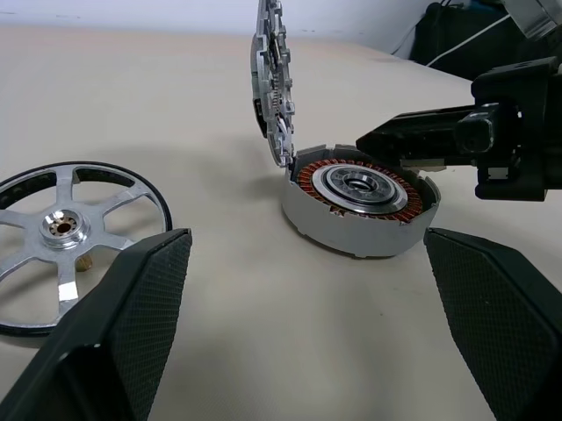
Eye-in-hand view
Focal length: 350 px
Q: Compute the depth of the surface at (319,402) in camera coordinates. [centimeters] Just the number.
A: 12.0
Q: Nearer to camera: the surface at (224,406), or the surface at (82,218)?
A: surface at (224,406)
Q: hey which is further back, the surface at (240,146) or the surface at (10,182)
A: surface at (240,146)
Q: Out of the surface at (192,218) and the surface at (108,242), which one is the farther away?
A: surface at (192,218)
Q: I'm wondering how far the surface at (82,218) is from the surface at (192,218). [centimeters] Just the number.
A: 6.7
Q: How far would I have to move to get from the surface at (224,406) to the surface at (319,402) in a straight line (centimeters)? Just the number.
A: 3.3
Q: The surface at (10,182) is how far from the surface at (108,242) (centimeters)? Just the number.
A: 5.3
